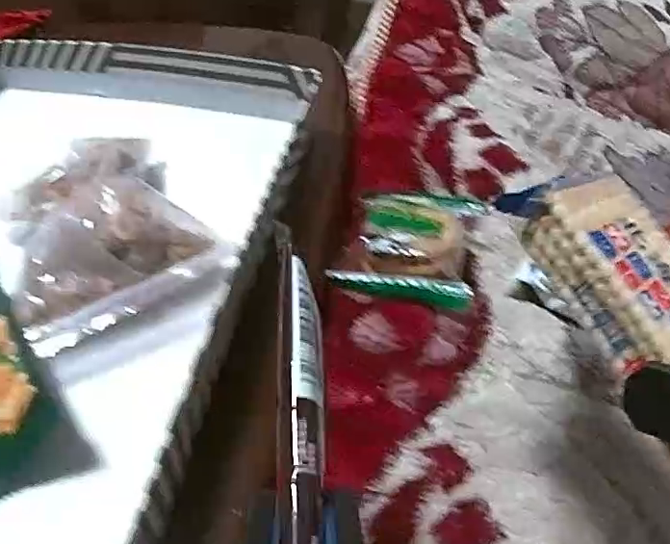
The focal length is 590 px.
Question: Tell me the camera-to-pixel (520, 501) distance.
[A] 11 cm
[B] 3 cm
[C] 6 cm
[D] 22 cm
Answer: D

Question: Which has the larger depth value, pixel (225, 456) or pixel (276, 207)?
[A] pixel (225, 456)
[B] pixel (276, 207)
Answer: B

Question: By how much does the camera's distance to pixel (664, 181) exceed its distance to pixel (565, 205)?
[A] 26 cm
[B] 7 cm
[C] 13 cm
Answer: A

